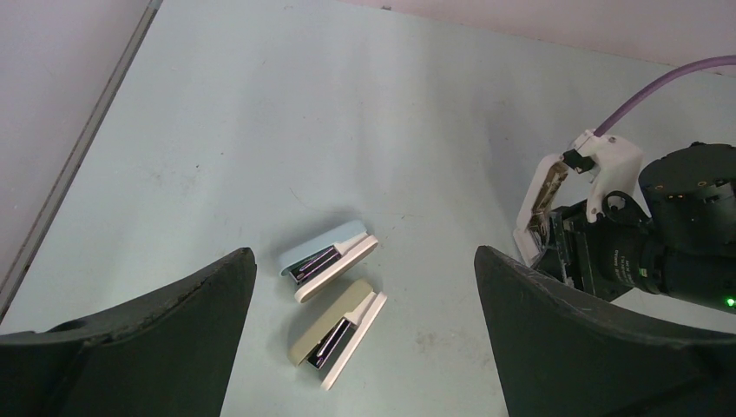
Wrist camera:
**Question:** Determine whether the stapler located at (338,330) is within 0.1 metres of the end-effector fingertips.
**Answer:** Nope.

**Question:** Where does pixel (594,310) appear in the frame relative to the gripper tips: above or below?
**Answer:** Below.

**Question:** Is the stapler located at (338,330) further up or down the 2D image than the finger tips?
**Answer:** Down.

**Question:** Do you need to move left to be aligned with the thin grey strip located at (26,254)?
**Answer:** Yep.

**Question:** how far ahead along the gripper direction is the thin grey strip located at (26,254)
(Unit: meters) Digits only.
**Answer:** 0.116

